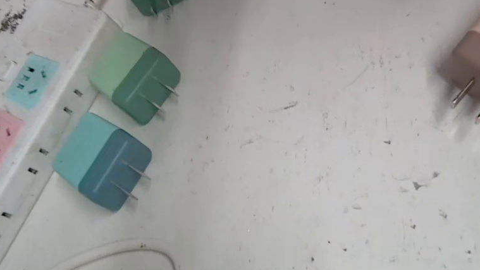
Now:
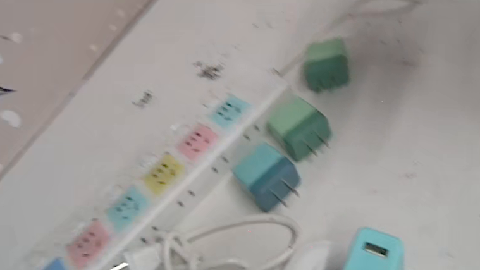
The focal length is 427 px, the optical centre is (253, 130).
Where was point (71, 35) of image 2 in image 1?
out of view
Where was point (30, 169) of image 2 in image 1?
out of view
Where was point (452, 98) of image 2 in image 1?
out of view
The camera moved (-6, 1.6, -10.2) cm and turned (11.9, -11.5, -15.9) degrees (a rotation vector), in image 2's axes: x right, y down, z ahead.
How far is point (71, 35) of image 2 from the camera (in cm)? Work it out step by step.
Same point in image 1: out of view, so can't triangulate
Depth by eye ≈ 65.1 cm
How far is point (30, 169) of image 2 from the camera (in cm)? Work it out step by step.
Same point in image 1: out of view, so can't triangulate
Depth by eye ≈ 52.7 cm
